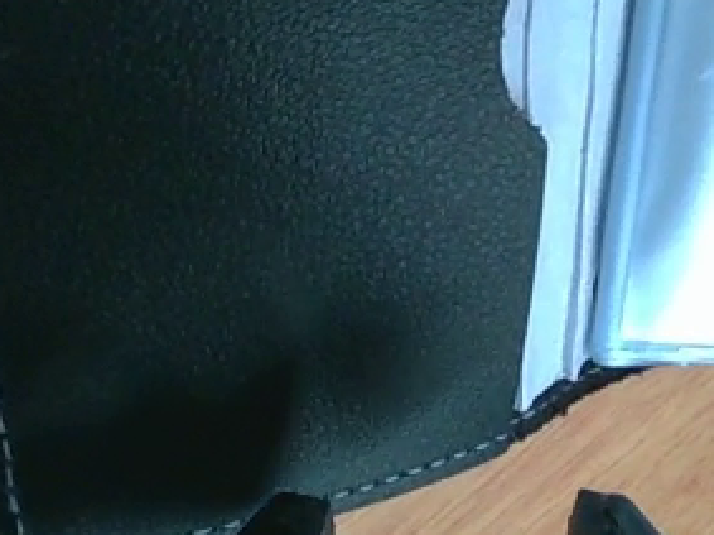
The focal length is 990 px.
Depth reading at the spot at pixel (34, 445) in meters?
0.096 m

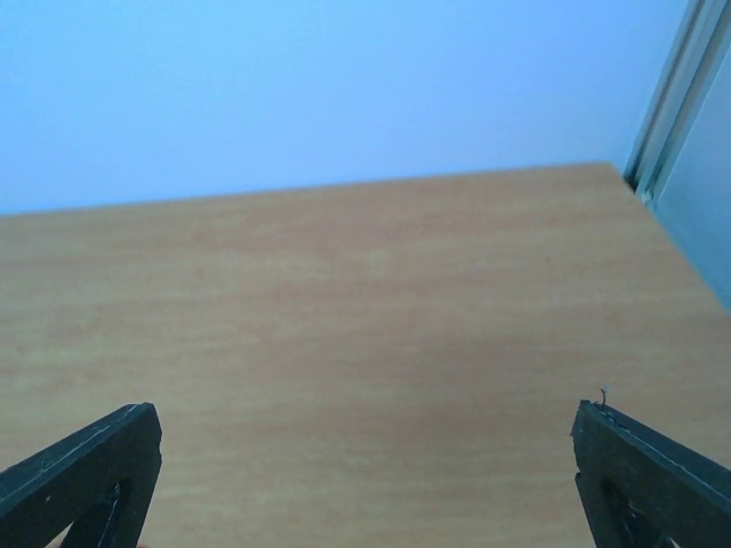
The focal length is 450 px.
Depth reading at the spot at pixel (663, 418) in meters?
0.269 m

